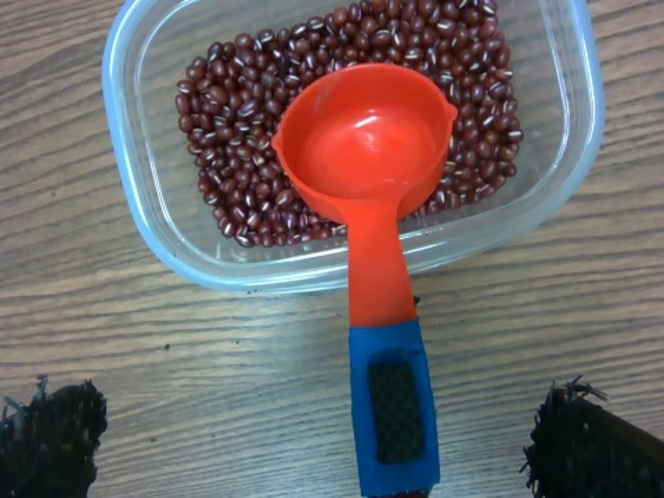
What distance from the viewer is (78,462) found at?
0.277 feet

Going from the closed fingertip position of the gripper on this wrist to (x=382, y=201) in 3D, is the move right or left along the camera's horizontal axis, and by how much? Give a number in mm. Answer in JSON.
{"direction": "right", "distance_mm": 19}

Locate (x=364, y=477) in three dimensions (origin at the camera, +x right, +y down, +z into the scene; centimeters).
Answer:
(0.9, 6.2, 12.3)

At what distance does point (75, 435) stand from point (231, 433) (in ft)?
0.53

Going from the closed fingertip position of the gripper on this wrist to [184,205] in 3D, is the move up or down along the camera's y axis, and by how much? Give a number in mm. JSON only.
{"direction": "up", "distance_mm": 51}

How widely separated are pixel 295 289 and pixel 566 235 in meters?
0.14

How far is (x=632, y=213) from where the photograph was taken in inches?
8.18

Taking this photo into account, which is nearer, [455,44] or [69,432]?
[69,432]

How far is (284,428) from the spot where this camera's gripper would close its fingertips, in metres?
0.15

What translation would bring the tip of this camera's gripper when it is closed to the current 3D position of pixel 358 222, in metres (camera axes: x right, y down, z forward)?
(0.011, -0.043, 0.053)

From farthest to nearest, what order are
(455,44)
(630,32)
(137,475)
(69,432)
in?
(137,475) → (630,32) → (455,44) → (69,432)

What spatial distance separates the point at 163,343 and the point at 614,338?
8.74 inches

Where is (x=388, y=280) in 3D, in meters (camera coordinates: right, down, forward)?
(0.017, 0.010, 0.139)

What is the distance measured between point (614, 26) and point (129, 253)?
25.8 centimetres

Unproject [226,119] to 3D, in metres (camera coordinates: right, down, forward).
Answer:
(-0.044, -0.054, 0.187)

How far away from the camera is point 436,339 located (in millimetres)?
220

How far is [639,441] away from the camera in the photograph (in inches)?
2.76

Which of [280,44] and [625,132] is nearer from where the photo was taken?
[280,44]

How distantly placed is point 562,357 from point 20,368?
0.930ft

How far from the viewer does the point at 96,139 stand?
0.23 m

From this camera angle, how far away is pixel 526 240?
0.700 feet

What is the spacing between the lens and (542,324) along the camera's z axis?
0.21 meters

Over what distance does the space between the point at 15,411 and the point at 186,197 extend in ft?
0.57

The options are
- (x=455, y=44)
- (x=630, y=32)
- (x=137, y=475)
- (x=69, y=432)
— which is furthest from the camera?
(x=137, y=475)

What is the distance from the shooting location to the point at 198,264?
6.03 inches

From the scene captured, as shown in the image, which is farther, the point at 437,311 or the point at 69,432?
the point at 437,311

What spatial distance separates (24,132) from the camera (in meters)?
0.24
